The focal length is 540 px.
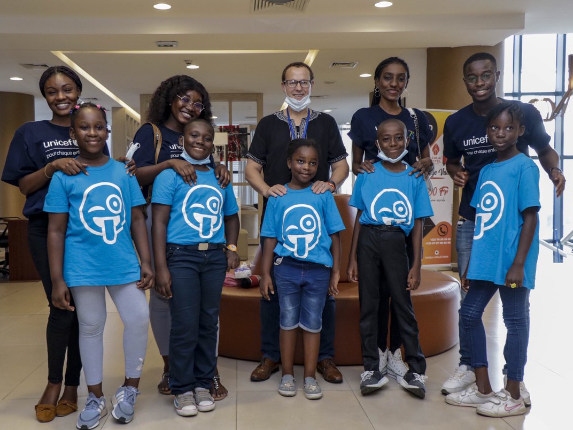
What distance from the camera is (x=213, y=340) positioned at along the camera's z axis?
2.43 metres

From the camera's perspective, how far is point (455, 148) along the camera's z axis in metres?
2.69

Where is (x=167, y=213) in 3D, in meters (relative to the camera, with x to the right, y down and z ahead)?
(-0.51, -0.01, 2.31)

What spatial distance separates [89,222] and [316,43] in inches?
187

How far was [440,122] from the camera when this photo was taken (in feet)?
19.6

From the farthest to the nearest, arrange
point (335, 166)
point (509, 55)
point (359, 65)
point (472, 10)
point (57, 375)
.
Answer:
point (509, 55) > point (359, 65) > point (472, 10) > point (335, 166) > point (57, 375)

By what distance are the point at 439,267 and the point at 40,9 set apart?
5.25 meters

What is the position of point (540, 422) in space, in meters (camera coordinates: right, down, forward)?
(1.06, 0.87, 2.27)

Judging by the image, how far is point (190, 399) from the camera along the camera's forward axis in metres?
2.35

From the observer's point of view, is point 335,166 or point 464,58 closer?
point 335,166

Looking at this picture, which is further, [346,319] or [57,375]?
[346,319]

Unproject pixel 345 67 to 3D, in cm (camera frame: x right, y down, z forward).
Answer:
(88, -220, 801)

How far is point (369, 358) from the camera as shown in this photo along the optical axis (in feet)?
8.51

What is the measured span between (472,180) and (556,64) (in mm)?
8925

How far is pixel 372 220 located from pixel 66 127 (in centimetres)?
142

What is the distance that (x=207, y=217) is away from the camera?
2338 millimetres

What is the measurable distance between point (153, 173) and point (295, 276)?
0.81 metres

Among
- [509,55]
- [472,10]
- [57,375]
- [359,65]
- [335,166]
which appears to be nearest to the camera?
[57,375]

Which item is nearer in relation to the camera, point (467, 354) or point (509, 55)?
point (467, 354)

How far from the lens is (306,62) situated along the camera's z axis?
789 centimetres

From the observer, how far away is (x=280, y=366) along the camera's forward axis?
3.00 meters

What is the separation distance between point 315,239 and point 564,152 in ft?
30.2

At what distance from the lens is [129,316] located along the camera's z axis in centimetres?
225
